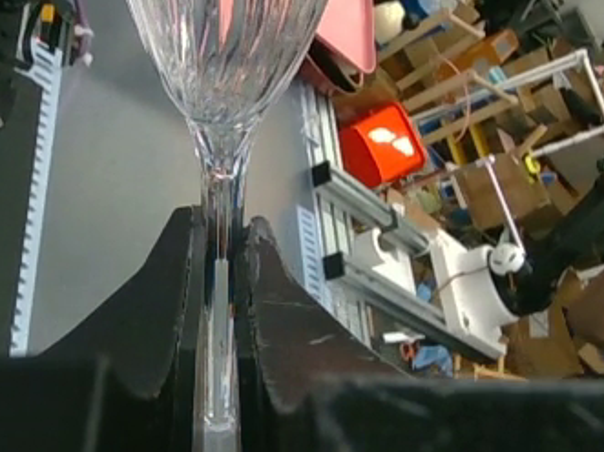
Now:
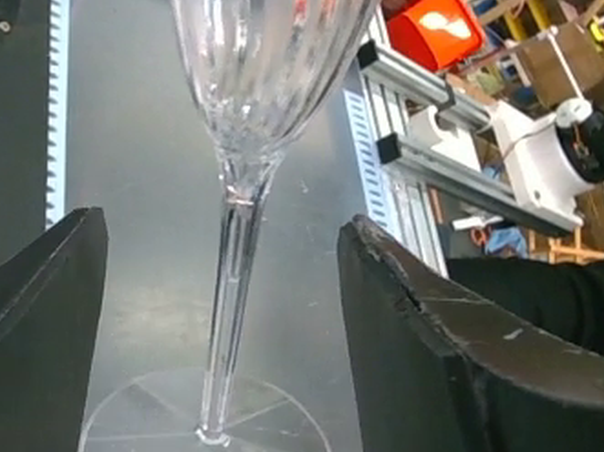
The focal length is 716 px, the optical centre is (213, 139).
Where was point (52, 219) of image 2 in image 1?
[20, 309]
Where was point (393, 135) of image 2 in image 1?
[338, 254]
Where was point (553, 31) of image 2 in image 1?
[491, 160]
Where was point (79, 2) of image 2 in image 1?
[66, 104]
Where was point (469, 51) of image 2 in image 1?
[412, 169]
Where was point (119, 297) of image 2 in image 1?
hidden
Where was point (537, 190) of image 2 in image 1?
[467, 317]
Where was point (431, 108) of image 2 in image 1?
[375, 230]
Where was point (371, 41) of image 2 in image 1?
[326, 162]
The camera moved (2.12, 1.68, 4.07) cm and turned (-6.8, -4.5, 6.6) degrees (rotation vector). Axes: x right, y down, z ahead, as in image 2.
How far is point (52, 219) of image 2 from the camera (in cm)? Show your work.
In image 1: (20, 309)
Lens distortion: small
Corrected for the turn = (20, 309) rotated by (6.8, 4.5, -6.6) degrees = (98, 236)
Disparity in x = 98 - 52 = 46 px
Pixels from centre = 98 - 213 = -115 px
Depth = (focal length * move right - pixels from centre * move ahead) / disparity = (716 * 2.12 - (-115) * 4.07) / 46 = (1517.92 - (-468.05)) / 46 = 1985.97 / 46 = 43.2 cm
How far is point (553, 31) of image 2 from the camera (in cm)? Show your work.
In image 1: (491, 160)
Lens distortion: small
Corrected for the turn = (491, 160) rotated by (6.8, 4.5, -6.6) degrees = (555, 37)
Disparity in y = 37 - 31 = 6 px, too small to triangulate
Depth ~ 258.0 cm
